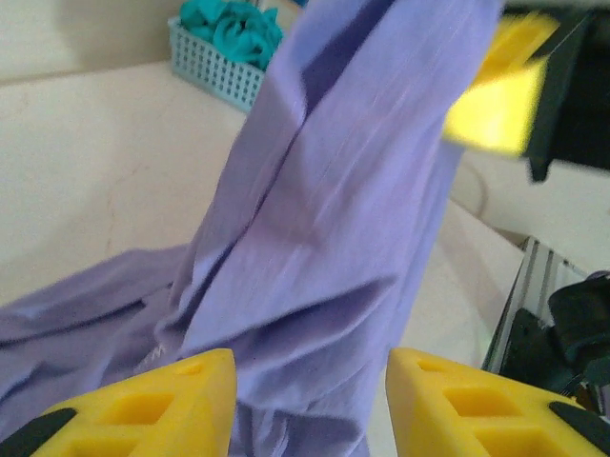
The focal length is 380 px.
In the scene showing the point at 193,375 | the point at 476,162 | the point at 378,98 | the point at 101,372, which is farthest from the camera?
the point at 476,162

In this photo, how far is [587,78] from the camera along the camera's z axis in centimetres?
16.0

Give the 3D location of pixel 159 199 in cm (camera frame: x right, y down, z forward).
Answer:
(-17.8, -3.5, 45.7)

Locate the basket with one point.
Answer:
(215, 76)

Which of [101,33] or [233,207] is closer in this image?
[233,207]

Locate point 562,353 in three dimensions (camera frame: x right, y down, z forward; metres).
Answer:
(0.270, 0.132, 0.390)

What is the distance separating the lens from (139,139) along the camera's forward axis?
1.694 feet

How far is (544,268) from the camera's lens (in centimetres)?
63.4

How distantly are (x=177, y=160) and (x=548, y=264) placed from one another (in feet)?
2.08

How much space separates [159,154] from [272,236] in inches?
17.24

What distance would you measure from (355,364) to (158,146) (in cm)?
46.0

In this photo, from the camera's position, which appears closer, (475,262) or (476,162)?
(475,262)

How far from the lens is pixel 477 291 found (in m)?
0.54

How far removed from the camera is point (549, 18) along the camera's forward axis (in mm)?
149

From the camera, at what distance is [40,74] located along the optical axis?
54.0 cm

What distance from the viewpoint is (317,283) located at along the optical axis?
13.3 centimetres

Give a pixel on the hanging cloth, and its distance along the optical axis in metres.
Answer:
(333, 238), 0.124 metres

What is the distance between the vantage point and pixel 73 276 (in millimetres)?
354

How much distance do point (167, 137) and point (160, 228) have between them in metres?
0.17
